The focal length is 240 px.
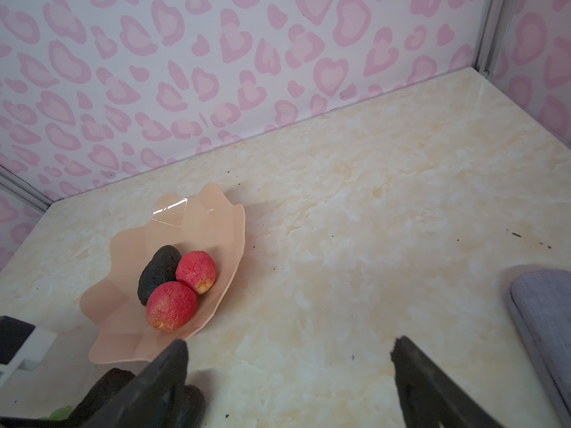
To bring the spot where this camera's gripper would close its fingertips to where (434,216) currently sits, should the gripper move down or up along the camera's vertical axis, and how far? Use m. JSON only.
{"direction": "up", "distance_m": 0.048}

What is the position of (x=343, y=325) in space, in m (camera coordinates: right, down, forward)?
(0.066, 0.118, 0.271)

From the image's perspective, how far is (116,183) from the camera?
65.2cm

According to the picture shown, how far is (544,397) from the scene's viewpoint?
19.1cm

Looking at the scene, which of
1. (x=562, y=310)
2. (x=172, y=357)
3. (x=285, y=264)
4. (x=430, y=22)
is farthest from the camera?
(x=430, y=22)

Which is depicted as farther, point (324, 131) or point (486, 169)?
point (324, 131)

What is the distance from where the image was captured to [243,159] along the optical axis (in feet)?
1.73

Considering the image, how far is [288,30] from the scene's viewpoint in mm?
452

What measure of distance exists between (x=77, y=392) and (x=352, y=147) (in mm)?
542

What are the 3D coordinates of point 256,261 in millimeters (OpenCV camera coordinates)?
(-42, 67, 359)

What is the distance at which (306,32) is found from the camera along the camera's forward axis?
454mm

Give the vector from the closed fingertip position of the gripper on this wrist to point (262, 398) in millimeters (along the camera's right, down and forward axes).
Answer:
(-24, 134, 161)

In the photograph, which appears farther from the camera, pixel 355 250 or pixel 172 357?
pixel 355 250

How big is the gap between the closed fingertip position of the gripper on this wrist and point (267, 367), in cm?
21.0

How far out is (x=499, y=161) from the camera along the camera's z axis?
12.79 inches

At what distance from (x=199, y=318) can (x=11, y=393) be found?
1.115ft

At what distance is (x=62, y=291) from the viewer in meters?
0.47

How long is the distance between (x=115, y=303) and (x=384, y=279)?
371 mm

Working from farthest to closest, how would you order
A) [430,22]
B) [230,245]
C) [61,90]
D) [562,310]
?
1. [61,90]
2. [430,22]
3. [230,245]
4. [562,310]

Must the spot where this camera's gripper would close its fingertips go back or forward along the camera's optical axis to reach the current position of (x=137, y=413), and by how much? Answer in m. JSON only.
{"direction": "back", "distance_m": 0.028}

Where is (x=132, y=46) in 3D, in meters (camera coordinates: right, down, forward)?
(-0.295, -0.304, 0.468)

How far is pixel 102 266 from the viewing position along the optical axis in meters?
0.47

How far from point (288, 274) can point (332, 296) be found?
0.07 meters

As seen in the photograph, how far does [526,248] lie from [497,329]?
95mm

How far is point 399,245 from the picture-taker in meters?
0.30

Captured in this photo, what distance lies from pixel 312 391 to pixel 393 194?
0.26 metres

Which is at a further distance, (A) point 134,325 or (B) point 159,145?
(B) point 159,145
